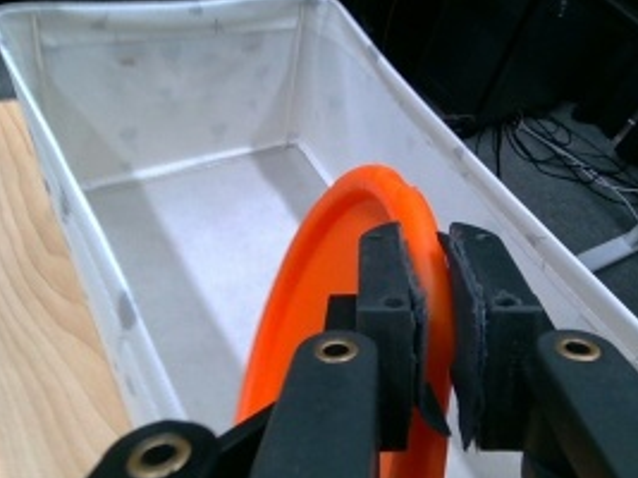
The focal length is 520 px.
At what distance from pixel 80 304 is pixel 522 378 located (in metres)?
0.453

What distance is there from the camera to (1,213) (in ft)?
1.658

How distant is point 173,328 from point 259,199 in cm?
16.7

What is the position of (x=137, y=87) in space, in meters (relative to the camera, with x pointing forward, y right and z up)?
(0.472, -0.156, 0.133)

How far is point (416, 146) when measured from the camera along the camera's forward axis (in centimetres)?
45.3

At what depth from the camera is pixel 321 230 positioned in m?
0.215

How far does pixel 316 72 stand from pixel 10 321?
13.84 inches

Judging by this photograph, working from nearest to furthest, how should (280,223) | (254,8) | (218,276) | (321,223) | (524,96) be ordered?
(321,223) → (254,8) → (218,276) → (280,223) → (524,96)

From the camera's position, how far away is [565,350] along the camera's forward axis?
6.8 centimetres

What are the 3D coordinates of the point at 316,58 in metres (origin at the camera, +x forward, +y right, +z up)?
(0.529, -0.001, 0.184)

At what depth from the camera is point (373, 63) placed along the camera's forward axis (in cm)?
46.7

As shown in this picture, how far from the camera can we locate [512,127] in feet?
6.185

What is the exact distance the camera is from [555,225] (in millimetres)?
1614

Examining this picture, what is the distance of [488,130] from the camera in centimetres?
183.0

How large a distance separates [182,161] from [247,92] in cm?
10.2

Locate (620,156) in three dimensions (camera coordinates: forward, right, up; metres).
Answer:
(1.898, 1.178, 0.323)

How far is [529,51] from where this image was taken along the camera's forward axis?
1.526 m

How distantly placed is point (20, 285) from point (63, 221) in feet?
0.367

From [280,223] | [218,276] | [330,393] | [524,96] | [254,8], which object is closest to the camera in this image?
[330,393]

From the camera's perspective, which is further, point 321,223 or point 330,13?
point 330,13

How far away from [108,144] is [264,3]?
194mm

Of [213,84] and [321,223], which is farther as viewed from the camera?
[213,84]
